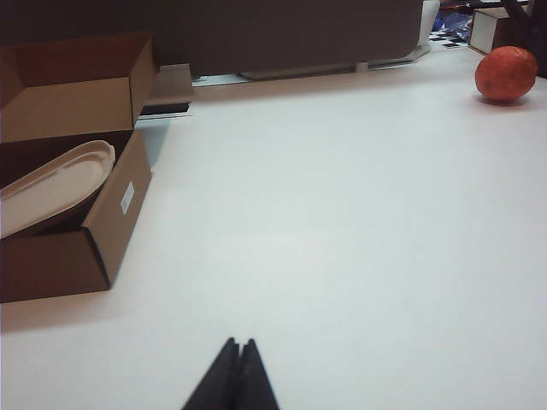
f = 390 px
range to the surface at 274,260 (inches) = 12.8
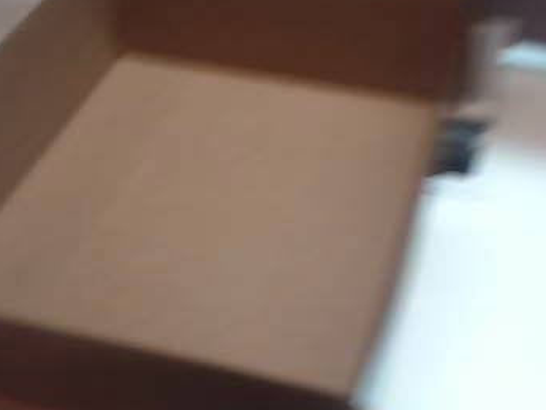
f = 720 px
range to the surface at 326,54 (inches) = 15.8
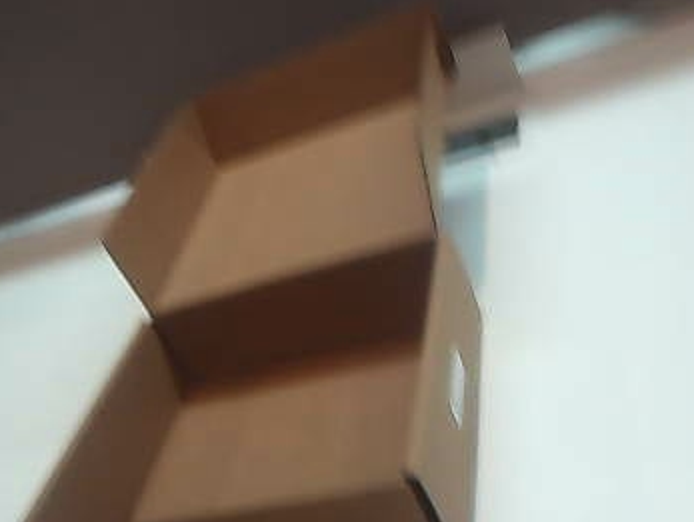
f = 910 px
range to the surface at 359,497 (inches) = 14.2
